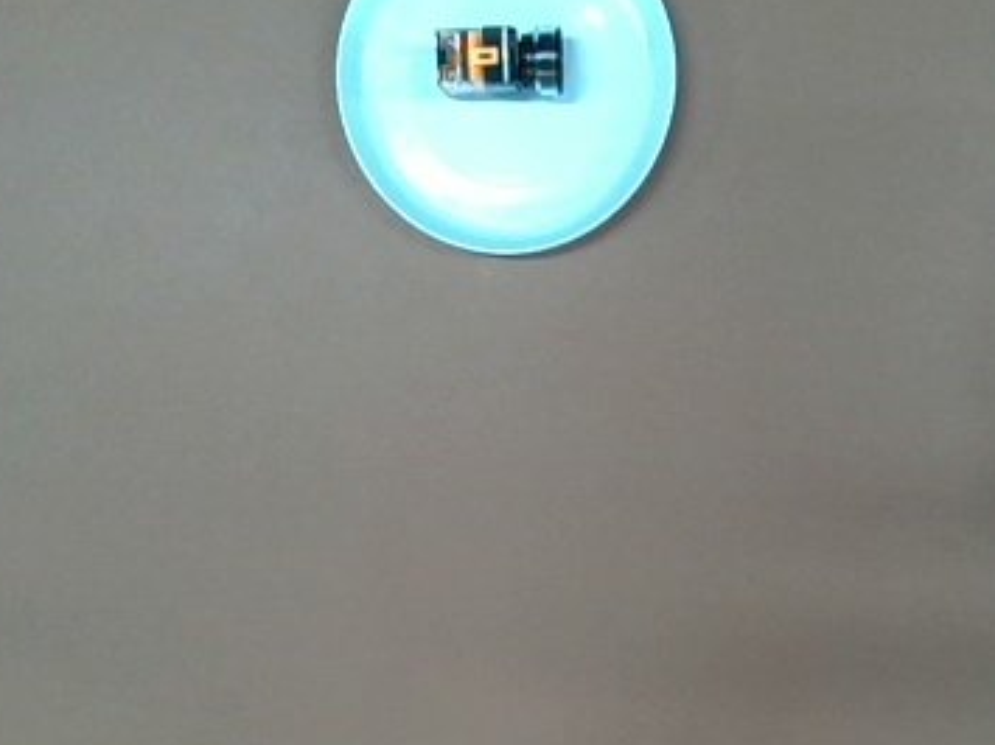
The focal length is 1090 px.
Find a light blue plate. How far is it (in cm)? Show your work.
Position in the image: (433, 172)
Endpoints: (337, 75), (679, 75)
Size in the image = 679 − 337 = 342 px
Actual size ≈ 18.6 cm
Distance from the camera = focal length × actual size / size in the image = 1090 × 18.6 / 342 = 59.3 cm
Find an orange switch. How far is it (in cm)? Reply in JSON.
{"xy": [497, 57], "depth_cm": 56.7}
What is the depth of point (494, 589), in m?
0.66
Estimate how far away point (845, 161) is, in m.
0.60
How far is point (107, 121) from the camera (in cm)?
61.5
